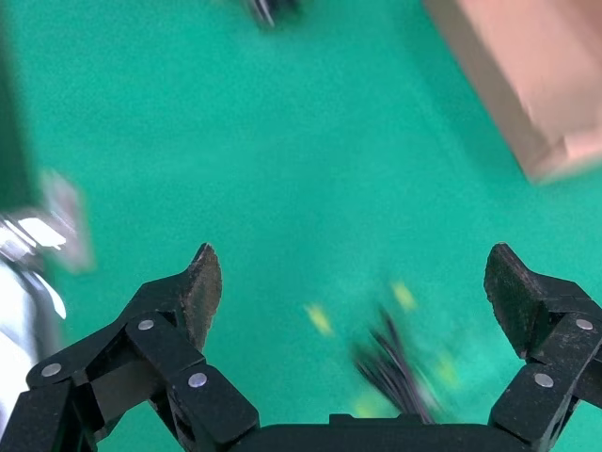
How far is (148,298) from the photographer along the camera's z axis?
0.369ft

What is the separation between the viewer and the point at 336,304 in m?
0.29

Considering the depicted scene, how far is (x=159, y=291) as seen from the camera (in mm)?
116

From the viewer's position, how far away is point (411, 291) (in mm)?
298

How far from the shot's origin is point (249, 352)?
271 millimetres

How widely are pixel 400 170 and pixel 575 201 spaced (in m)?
0.16

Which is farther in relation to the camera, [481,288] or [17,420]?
[481,288]

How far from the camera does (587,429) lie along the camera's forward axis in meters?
0.27

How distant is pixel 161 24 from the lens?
37.7 cm

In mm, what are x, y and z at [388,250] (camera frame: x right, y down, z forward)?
(66, 19, 310)

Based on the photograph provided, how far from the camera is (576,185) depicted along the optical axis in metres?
0.35

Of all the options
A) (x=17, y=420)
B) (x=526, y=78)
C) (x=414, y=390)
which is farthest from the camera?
(x=526, y=78)

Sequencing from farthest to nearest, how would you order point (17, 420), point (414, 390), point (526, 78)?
point (526, 78), point (414, 390), point (17, 420)

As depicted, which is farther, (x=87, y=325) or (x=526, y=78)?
(x=526, y=78)

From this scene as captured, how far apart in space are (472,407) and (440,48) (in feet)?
1.08

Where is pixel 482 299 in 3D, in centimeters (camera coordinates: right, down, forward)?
(13.6, 5.5, 29.8)

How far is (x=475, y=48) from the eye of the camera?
0.38 meters

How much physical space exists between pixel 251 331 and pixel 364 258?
9.7cm

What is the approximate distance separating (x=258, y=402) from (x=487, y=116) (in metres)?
0.32

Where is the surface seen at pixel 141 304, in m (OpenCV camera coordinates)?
(-0.042, 0.021, 0.110)

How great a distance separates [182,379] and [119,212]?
25.1 centimetres

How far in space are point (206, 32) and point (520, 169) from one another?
30.8 cm

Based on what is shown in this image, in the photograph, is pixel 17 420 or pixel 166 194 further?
pixel 166 194
